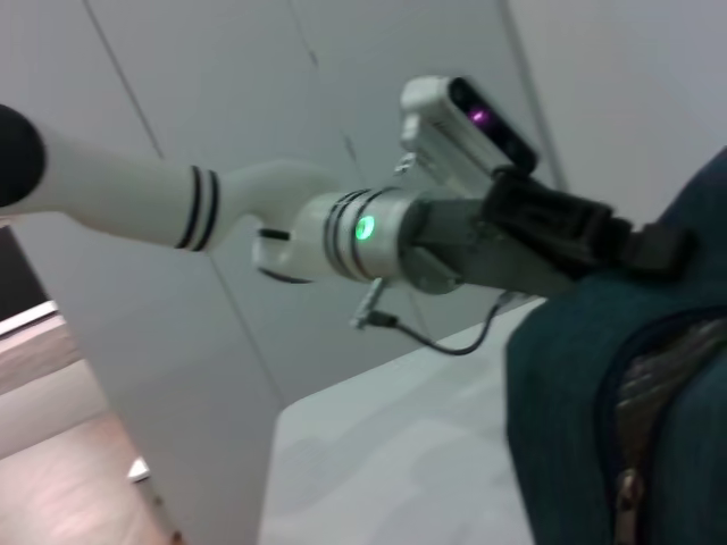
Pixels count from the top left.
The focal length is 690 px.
the spot at (408, 112) depth estimate - 39 cm
range to the spot at (368, 246) - 37 cm
distant one of the spot at (507, 55), the spot at (476, 359) - the spot at (507, 55)
the spot at (250, 326) behind the spot at (459, 245) (depth) - 117 cm
straight-line distance the spot at (250, 326) to the spot at (459, 245) - 121 cm
